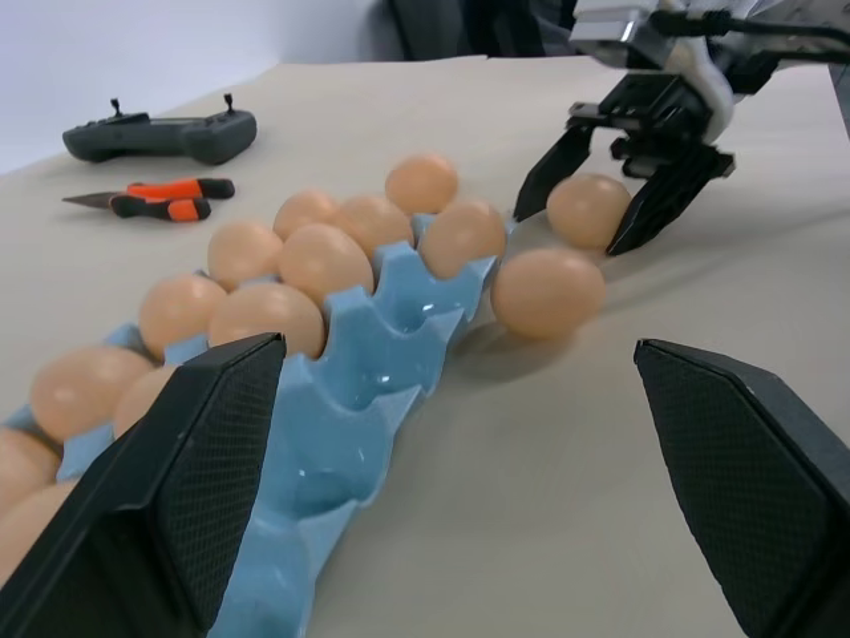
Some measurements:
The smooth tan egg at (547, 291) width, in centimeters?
Somewhere near 5.1 centimeters.

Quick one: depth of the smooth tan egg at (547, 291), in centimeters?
Depth: 23.3 centimeters.

